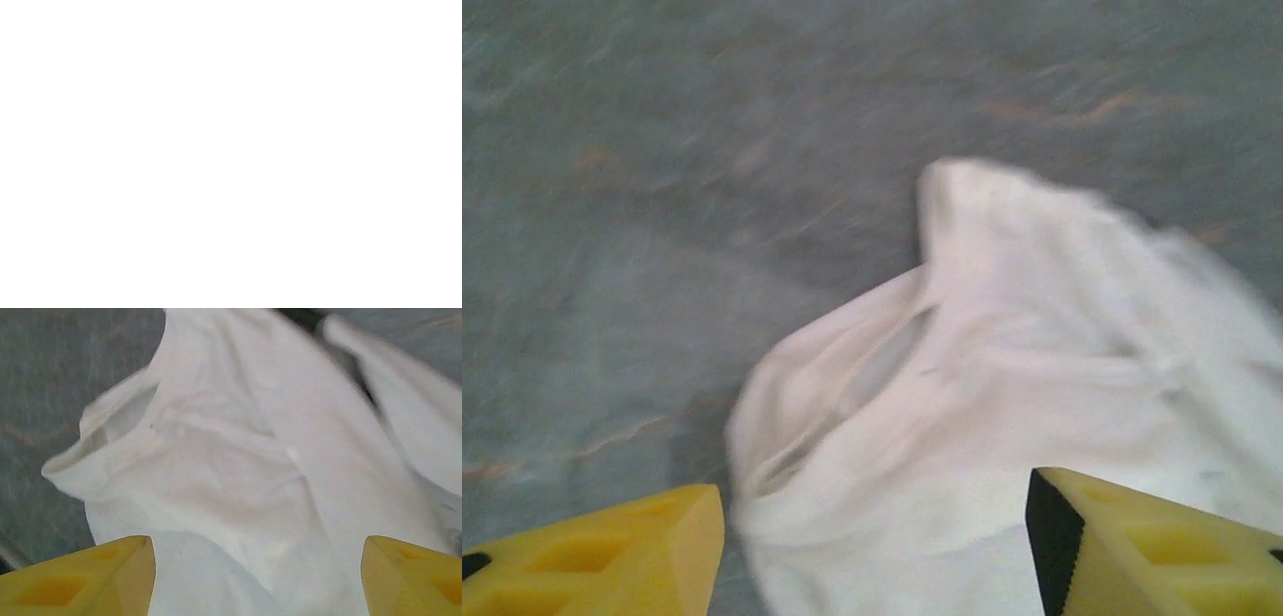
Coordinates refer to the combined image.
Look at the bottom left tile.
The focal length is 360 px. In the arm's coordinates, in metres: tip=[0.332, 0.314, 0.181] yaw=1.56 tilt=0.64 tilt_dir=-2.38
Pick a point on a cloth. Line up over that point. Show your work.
Cloth: pixel (236, 476)
Where the gripper would land: (355, 479)
Error right in the picture ≈ -0.085 m
Error up in the picture ≈ -0.008 m
Picture right, in the arm's axes = (cos(yaw), sin(yaw)) = (cos(1.56), sin(1.56)) = (0.011, 1.000)
Picture up, in the arm's axes = (-sin(yaw), cos(yaw)) = (-1.000, 0.011)
Move = error right × picture right + error up × picture up = -0.085 × (0.011, 1.000) + (-0.008) × (-1.000, 0.011) = (0.007, -0.085) m
Target = tip + move = (0.332, 0.314) + (0.007, -0.085) = (0.339, 0.229) m
Distance to move = √(0.007² + (-0.085)²) = 0.085 m
Lined up before moving (within 0.02 m)? 0.085 ≥ 0.02, so no
